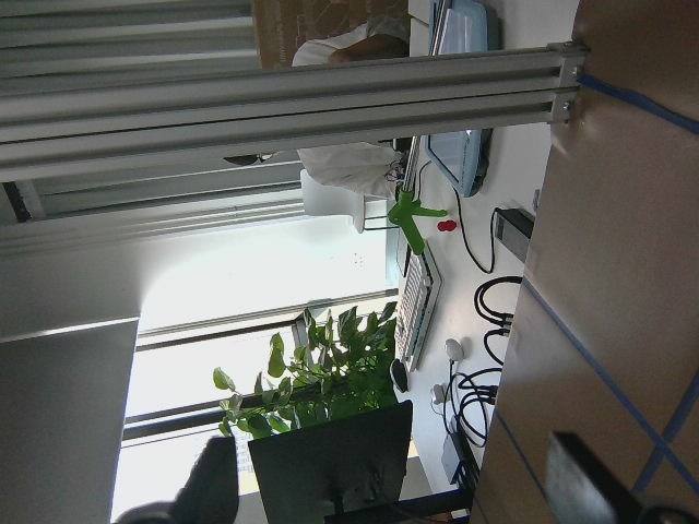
The camera sees the surface at [412, 96] at a depth of 42 cm.
The camera sees the surface at [330, 425] at a depth of 93 cm.
The camera sees the surface at [265, 151] at a depth of 42 cm.
The camera sees the surface at [424, 270] at a depth of 113 cm.
The camera sees the surface at [347, 474] at a depth of 104 cm.
